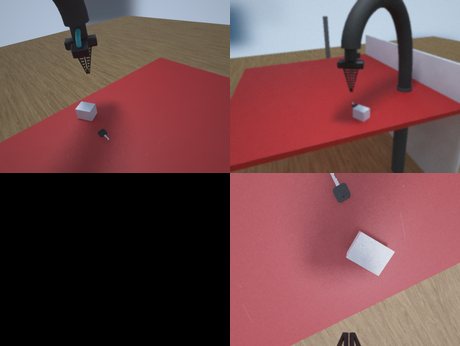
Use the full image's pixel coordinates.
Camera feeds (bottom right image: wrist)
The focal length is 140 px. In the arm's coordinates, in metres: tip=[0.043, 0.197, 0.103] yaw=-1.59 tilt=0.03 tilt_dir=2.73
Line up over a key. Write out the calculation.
Key: pixel (340, 190)
Going straight down, the gripper lands at: (349, 277)
Offset right in the picture ≈ -0.017 m
Offset up in the picture ≈ 0.161 m
Picture right, in the arm's axes = (cos(yaw), sin(yaw)) = (cos(-1.59), sin(-1.59)) = (-0.019, -1.000)
Picture up, in the arm's axes = (-sin(yaw), cos(yaw)) = (1.000, -0.019)
Move = offset right × picture right + offset up × picture up = -0.017 × (-0.019, -1.000) + 0.161 × (1.000, -0.019) = (0.161, 0.014) m
Goal = tip + move = (0.043, 0.197) + (0.161, 0.014) = (0.204, 0.211) m
Length of the move = √(0.161² + 0.014²) = 0.162 m
Lined up before moving (within 0.02 m)? 0.162 ≥ 0.02, so no
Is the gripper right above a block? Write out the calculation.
Block: pixel (369, 253)
Going straight down, the gripper lands at: (349, 277)
Offset right in the picture ≈ 0.032 m
Offset up in the picture ≈ 0.058 m
Picture right, in the arm's axes = (cos(yaw), sin(yaw)) = (cos(-1.59), sin(-1.59)) = (-0.019, -1.000)
Picture up, in the arm's axes = (-sin(yaw), cos(yaw)) = (1.000, -0.019)
Move = offset right × picture right + offset up × picture up = 0.032 × (-0.019, -1.000) + 0.058 × (1.000, -0.019) = (0.057, -0.033) m
Goal = tip + move = (0.043, 0.197) + (0.057, -0.033) = (0.100, 0.164) m
Length of the move = √(0.057² + (-0.033)²) = 0.066 m
Lined up (within 0.02 m)? 0.066 ≥ 0.02, so no
